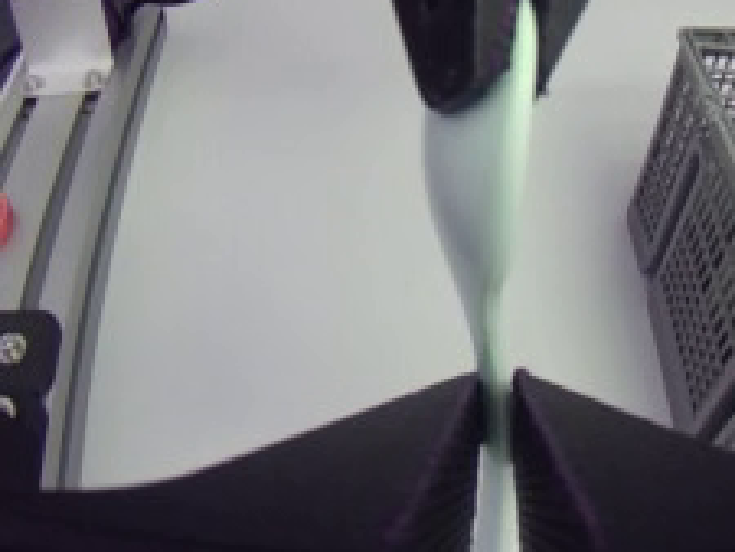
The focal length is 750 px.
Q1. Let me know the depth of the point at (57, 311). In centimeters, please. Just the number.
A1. 30.3

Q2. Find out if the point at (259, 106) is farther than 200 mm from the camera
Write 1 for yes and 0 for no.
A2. 1

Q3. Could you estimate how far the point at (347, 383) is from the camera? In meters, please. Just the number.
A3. 0.328

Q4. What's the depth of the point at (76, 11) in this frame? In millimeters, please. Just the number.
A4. 379

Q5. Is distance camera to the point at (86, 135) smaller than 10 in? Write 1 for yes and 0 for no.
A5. 0

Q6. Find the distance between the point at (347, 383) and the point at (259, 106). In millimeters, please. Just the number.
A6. 203

